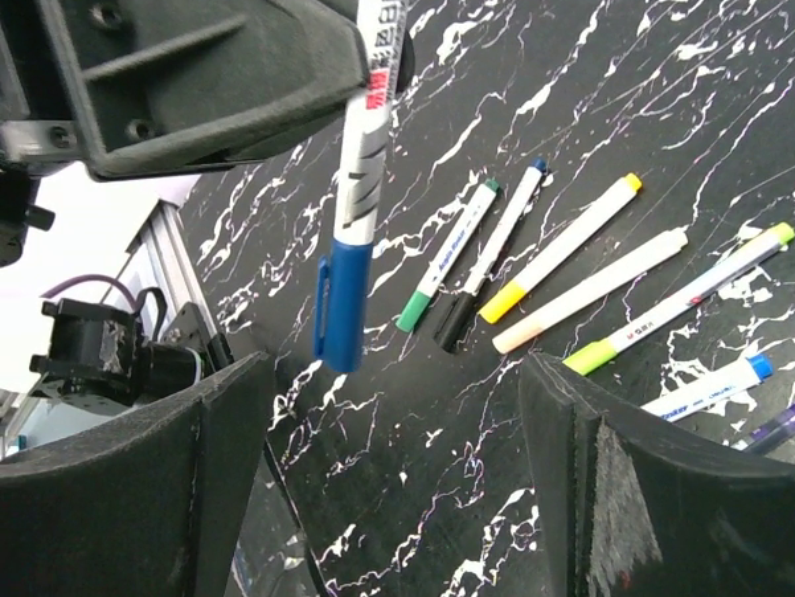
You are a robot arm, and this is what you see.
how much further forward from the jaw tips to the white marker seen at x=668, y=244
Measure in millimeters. Roughly 115 mm.
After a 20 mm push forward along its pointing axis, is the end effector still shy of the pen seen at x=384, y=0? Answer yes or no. Yes.
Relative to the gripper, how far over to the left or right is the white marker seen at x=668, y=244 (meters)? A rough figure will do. 0.14 m to the right.
